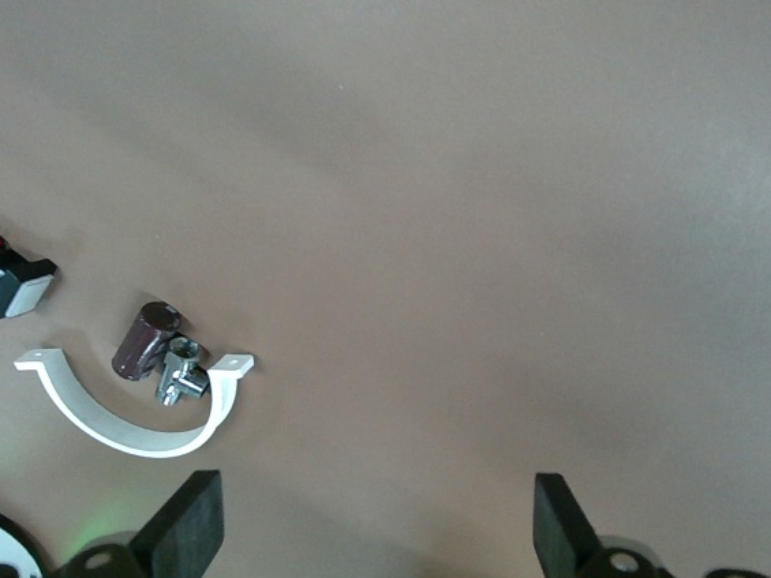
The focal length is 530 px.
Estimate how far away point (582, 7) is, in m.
0.279
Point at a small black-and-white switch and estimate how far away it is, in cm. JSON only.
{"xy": [11, 276], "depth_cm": 37.8}
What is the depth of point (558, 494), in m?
0.134
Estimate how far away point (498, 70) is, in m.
0.298
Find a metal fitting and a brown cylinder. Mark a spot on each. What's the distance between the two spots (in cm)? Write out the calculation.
Metal fitting: pixel (178, 374), depth: about 40.3 cm
Brown cylinder: pixel (146, 338), depth: about 38.4 cm
Gap in the image plane: about 3.2 cm
Depth gap = 40.3 - 38.4 = 1.9 cm
Total distance = sqrt(gap in the image plane^2 + depth gap^2) = sqrt(3.2^2 + 1.9^2) = 3.7 cm
